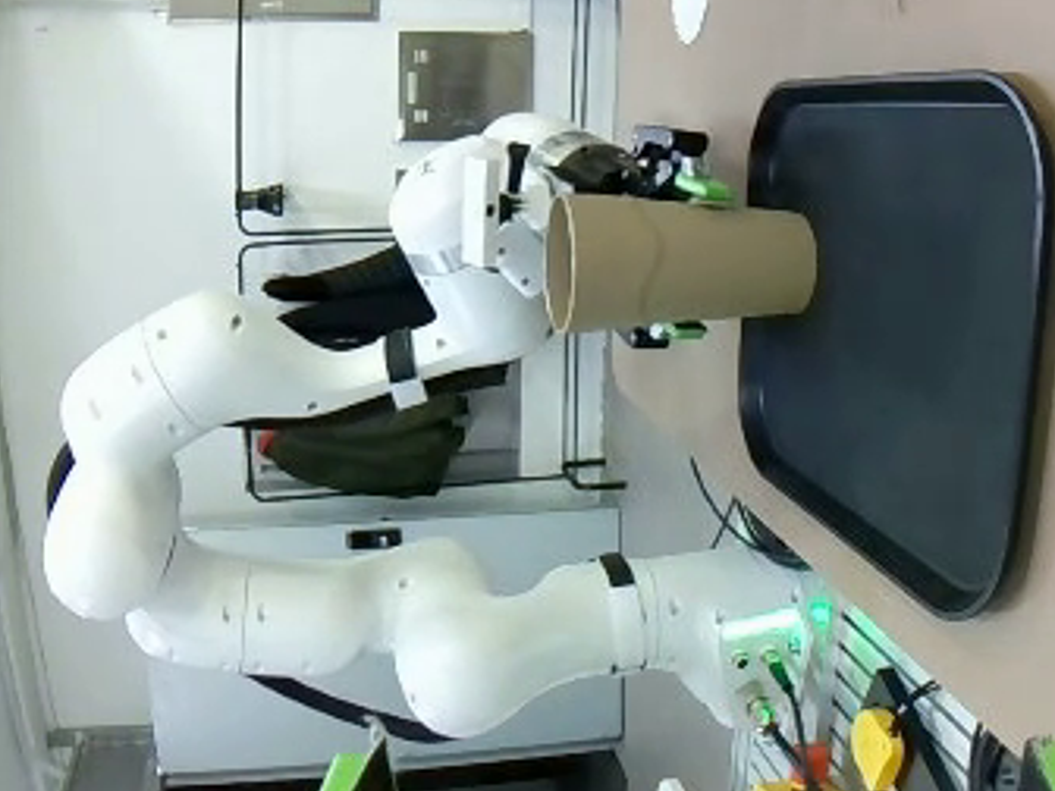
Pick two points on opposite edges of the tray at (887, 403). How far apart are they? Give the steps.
Real span ≈ 26.3 cm
Opposite edges: (883, 569), (907, 77)
Apparent span = √((907 − 883)² + (569 − 77)²) = 493 px
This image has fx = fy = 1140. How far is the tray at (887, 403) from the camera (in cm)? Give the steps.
Depth = focal length × real span ÷ apparent span = 1140 × 26.3 ÷ 493 = 60.8 cm
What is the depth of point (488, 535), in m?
4.39
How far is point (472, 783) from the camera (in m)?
5.54
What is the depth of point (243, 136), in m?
3.95
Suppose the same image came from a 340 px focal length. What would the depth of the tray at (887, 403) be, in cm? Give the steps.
Depth = focal length × real span ÷ apparent span = 340 × 26.3 ÷ 493 = 18.1 cm
